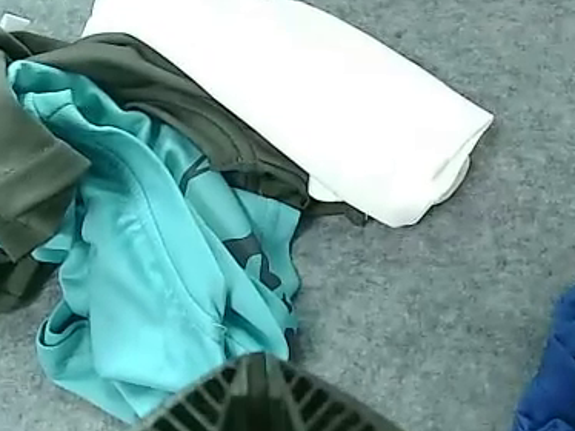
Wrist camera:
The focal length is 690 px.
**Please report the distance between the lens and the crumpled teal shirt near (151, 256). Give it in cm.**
32.6 centimetres.

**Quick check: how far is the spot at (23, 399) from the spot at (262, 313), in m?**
The distance is about 0.136 metres.

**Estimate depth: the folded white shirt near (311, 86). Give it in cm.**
That's 33.8 centimetres.

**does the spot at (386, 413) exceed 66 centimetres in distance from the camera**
No

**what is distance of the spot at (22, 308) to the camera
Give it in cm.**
It's 36.7 centimetres away.

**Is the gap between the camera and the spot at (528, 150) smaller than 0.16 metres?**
No

